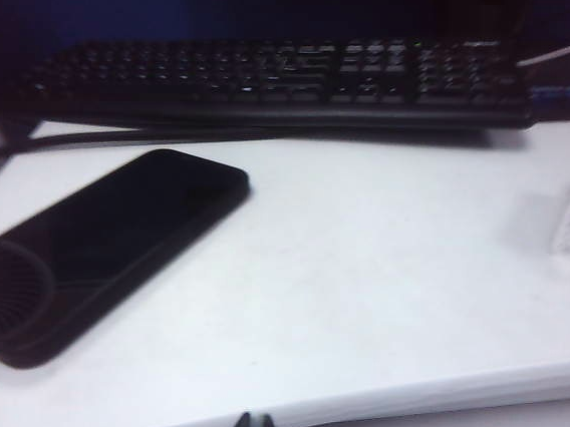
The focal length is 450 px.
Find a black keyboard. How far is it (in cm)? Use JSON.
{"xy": [362, 82], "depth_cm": 36.1}
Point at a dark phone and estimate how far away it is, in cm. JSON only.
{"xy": [49, 277], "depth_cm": 21.4}
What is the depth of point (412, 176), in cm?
30.9
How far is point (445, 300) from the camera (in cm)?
21.7
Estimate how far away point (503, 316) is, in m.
0.209
